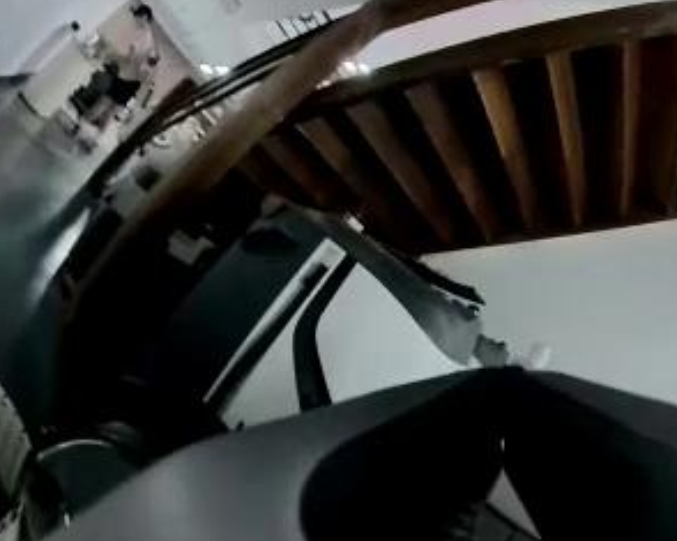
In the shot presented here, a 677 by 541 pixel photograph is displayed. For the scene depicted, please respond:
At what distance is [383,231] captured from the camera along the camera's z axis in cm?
218.2

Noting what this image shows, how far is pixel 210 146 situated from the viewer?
1.476 meters

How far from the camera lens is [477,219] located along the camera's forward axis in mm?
1794

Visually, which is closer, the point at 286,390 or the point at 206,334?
the point at 286,390

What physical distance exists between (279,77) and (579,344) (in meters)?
1.954

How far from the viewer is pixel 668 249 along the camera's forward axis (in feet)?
4.271

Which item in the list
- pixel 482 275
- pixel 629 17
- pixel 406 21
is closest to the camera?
pixel 629 17

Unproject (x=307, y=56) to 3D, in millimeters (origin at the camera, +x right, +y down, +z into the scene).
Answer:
(-204, -945, 1468)

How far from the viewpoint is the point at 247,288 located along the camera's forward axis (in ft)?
3.002

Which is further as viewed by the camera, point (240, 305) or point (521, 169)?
point (521, 169)

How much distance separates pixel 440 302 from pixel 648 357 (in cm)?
138.8

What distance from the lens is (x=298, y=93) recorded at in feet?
4.920

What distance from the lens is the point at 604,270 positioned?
1.515m

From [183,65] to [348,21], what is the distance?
5.795 meters

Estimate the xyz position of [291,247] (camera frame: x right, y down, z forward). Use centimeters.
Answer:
(-11.6, -5.5, 90.4)

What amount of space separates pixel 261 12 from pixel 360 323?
433.8cm

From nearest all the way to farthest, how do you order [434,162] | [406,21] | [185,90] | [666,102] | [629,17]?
[629,17] → [666,102] → [406,21] → [434,162] → [185,90]

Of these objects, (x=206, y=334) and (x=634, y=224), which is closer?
(x=206, y=334)

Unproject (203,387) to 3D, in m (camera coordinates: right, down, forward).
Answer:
(-0.318, 0.269, 0.856)

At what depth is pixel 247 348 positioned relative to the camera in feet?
2.761

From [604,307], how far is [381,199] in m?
1.391

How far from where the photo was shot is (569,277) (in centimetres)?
162.7

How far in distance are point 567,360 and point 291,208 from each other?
1.503 metres
